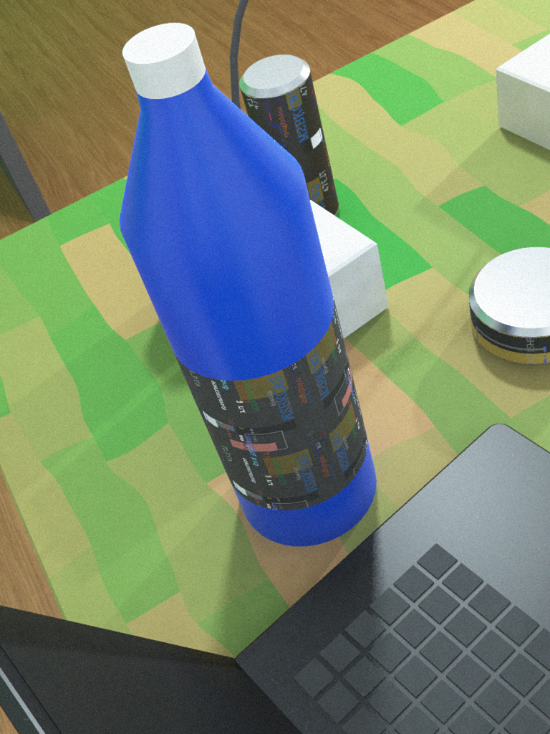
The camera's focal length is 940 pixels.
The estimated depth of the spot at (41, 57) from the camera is 292.7 cm.
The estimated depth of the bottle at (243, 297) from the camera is 41.9 cm.
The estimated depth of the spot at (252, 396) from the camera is 46.7 cm.
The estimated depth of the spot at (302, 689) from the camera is 49.7 cm.
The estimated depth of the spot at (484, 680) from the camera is 47.8 cm.
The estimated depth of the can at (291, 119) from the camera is 68.8 cm.
